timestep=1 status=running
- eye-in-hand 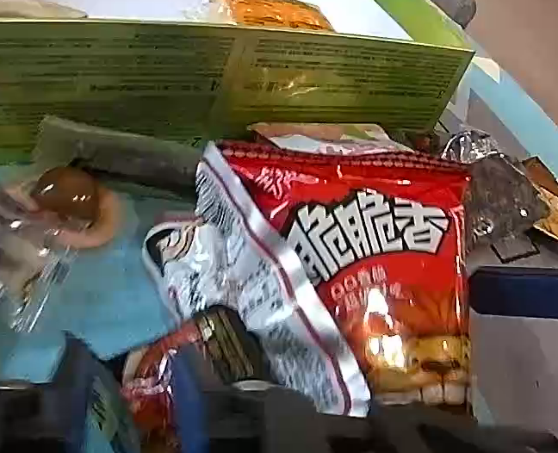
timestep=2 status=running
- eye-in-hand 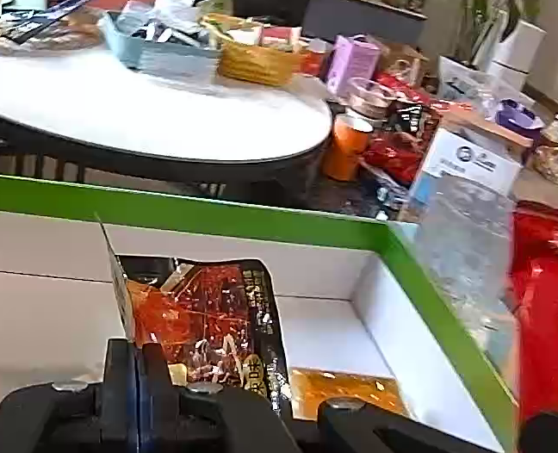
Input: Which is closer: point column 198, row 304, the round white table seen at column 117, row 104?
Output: point column 198, row 304
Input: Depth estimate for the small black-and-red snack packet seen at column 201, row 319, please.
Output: about 6 inches
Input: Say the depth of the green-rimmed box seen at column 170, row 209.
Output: about 15 inches
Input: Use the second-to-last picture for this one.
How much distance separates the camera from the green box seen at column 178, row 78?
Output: about 10 inches
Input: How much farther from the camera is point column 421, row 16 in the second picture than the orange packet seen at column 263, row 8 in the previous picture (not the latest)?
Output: 104 inches
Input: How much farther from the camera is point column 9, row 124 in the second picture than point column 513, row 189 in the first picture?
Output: 18 inches
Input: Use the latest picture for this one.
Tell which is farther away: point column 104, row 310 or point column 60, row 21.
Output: point column 60, row 21
